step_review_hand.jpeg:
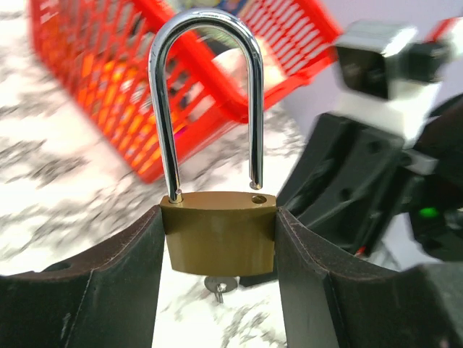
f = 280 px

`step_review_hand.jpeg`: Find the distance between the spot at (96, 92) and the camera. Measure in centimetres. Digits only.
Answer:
35.0
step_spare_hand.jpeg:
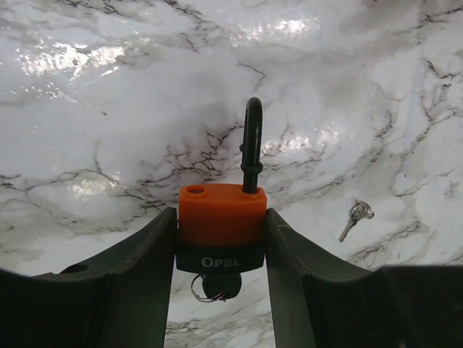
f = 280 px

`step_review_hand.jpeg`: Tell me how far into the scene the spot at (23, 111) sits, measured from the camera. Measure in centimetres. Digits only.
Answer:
35.8
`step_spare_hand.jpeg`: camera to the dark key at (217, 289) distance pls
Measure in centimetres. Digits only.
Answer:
15.6
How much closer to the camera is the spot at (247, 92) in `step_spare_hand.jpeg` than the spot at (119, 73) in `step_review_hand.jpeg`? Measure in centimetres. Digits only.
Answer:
15.2
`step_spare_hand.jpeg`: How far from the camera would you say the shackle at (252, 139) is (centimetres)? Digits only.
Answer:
12.8
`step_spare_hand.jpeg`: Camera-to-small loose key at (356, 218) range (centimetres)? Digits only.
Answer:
22.2
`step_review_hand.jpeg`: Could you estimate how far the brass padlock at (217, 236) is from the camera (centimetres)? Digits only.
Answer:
13.5
